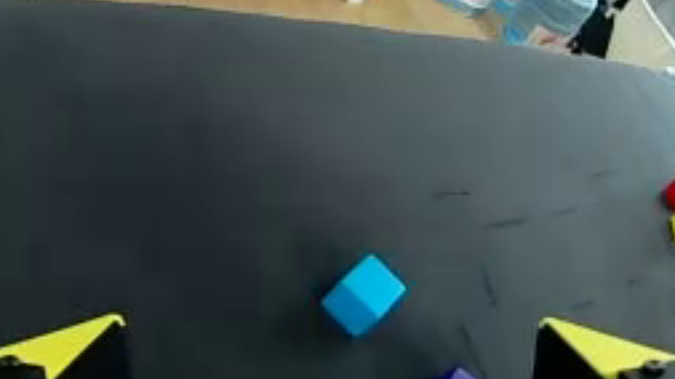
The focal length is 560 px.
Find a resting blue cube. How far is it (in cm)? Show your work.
Position in the image: (372, 289)
Opposite edges: (338, 322), (389, 271)
Span in pixels = sqrt((389 - 338)^2 + (322 - 271)^2) = 72 px
True span ≈ 4.0 cm
Depth = focal length * true span / span in pixels = 560 * 4.0 / 72 = 31.1 cm
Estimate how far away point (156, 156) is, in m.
0.329
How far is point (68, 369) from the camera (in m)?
0.081
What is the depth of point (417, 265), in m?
0.355
